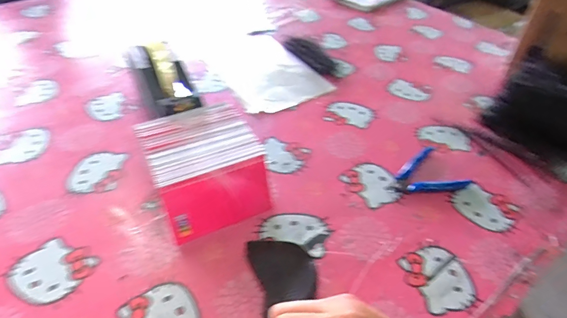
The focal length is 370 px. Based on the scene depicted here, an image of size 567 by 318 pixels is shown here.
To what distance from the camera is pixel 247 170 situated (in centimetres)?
45.6

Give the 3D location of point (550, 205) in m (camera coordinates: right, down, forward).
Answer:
(0.369, 0.064, 0.517)

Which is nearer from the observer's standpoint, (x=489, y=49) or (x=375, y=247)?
(x=375, y=247)

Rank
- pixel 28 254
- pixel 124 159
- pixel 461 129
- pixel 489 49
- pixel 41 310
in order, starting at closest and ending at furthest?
pixel 41 310 → pixel 28 254 → pixel 124 159 → pixel 461 129 → pixel 489 49

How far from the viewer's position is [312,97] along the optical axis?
687mm

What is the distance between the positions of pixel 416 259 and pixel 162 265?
0.968 feet

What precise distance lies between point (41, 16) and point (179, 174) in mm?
762

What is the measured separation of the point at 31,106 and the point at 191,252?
424 mm

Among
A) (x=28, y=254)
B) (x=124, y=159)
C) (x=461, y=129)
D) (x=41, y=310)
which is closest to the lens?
(x=41, y=310)

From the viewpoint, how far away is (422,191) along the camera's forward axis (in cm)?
52.4

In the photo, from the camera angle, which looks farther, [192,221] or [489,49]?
[489,49]

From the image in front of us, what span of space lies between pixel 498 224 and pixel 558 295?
1031 millimetres

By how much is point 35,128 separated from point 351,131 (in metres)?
0.51

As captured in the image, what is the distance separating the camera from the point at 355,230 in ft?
1.54

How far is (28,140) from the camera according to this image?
1.864 ft

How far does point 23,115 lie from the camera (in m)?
0.61

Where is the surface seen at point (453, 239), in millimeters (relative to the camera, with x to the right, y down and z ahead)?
(211, 100, 465)

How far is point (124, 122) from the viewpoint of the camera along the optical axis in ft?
2.00

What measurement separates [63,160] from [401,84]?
587 millimetres

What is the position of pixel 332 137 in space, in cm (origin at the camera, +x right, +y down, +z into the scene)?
(7.9, -3.4, 59.9)

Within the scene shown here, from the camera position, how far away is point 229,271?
0.42m

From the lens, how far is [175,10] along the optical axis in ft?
3.34

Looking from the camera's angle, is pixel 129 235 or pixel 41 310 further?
pixel 129 235
